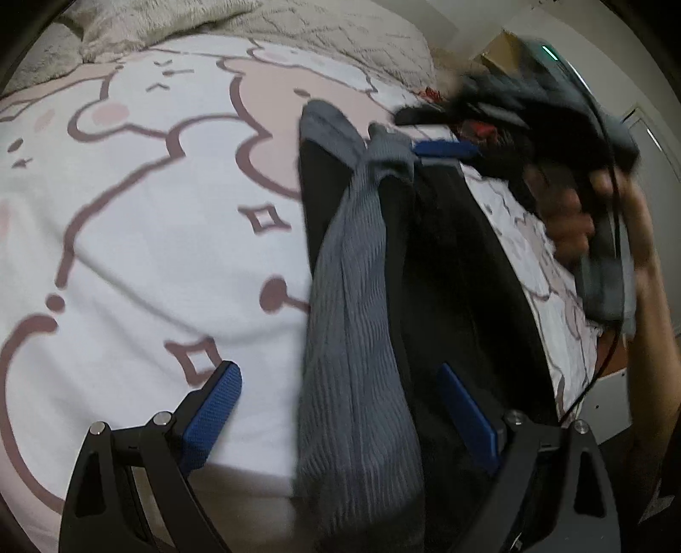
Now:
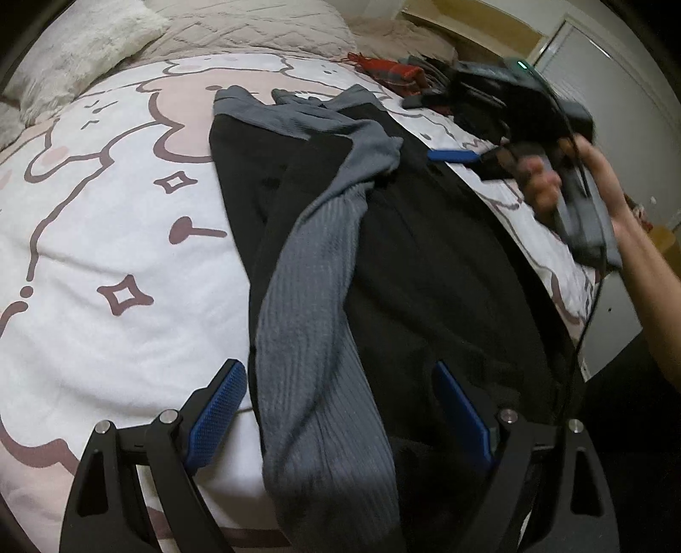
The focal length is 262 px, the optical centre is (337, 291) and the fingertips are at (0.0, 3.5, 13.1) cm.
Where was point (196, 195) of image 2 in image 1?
[290, 248]
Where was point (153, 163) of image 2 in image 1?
[235, 177]
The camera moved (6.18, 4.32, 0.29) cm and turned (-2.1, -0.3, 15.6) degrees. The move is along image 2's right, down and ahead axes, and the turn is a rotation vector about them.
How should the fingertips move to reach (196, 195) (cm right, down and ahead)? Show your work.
Same point in image 1: (290, 248)
Lens distortion: too large to triangulate
Estimated depth ≈ 15.6 cm
Right of the camera ≈ -9.9 cm
Down from the camera ≈ -6.7 cm
Offset = (right, down, depth) - fingertips = (-9.9, -6.7, 15.6) - (0.0, 3.5, 13.1) = (-9.9, -10.2, 2.5) cm
Between the fingers? no
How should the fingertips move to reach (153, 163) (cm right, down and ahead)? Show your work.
Same point in image 1: (235, 177)
Lens distortion: too large to triangulate
Estimated depth ≈ 15.9 cm
Right of the camera ≈ -15.4 cm
Down from the camera ≈ -10.7 cm
Offset = (right, down, depth) - fingertips = (-15.4, -10.7, 15.9) - (0.0, 3.5, 13.1) = (-15.4, -14.2, 2.8) cm
Between the fingers? no
